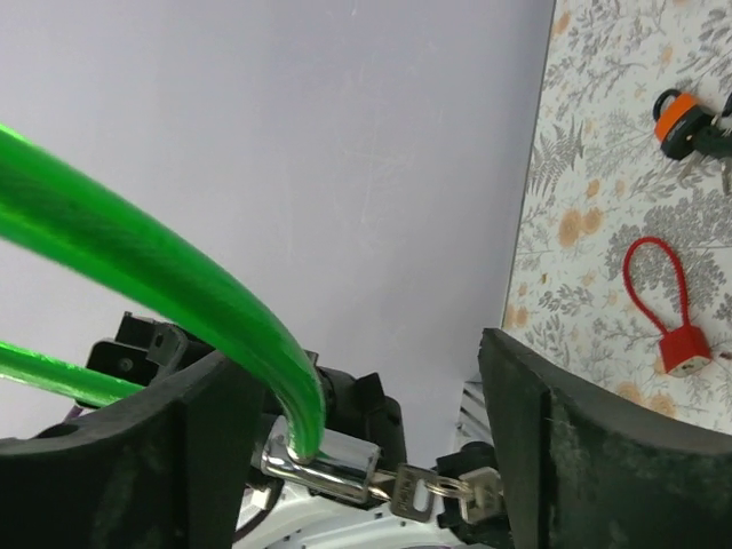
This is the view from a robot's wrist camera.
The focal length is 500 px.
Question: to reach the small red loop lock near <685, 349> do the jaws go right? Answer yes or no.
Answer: yes

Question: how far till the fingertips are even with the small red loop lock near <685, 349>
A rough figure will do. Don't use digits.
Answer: five inches

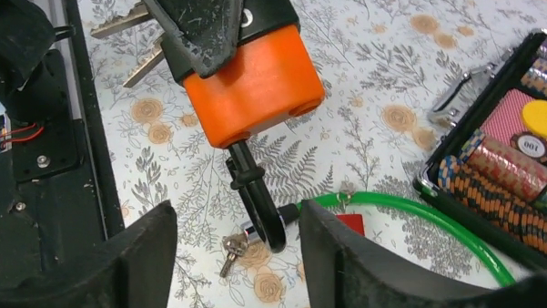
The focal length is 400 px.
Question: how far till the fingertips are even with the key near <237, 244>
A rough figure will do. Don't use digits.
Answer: four inches

